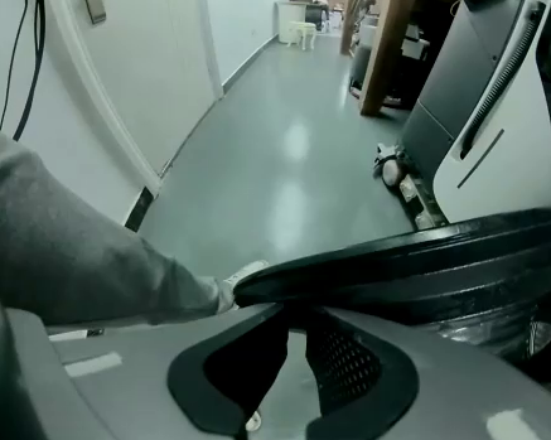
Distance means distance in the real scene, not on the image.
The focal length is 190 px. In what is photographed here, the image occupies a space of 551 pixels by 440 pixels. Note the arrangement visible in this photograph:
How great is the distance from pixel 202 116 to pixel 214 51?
526mm

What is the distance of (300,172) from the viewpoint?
97.8 cm

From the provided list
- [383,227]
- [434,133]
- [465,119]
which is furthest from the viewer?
[383,227]

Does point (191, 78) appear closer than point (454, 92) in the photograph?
No

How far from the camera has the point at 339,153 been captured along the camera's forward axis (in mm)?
1049

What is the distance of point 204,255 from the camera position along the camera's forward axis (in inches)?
30.41

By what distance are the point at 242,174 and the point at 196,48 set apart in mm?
960

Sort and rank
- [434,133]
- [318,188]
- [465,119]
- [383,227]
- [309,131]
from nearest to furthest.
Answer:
[465,119]
[434,133]
[383,227]
[318,188]
[309,131]

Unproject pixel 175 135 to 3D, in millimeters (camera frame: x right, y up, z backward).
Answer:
(-611, 498, -1038)

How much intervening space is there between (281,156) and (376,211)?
590 millimetres

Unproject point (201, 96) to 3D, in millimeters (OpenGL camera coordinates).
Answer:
(-553, 869, -1183)

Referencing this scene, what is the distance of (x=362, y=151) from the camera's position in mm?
1048

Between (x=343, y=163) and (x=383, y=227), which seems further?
(x=343, y=163)

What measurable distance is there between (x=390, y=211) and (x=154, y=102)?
4.323 feet

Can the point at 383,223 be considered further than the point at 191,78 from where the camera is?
No

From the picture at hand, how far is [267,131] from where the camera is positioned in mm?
1168

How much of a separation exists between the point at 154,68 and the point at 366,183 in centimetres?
125.4

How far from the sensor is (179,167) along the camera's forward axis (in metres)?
1.037

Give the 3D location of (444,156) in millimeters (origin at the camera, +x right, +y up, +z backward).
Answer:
(583, 218, -489)

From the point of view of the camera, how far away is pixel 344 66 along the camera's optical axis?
188.0cm

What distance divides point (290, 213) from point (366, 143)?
0.743m

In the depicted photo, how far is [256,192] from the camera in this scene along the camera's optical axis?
921 mm

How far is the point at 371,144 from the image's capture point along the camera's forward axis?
3.555ft
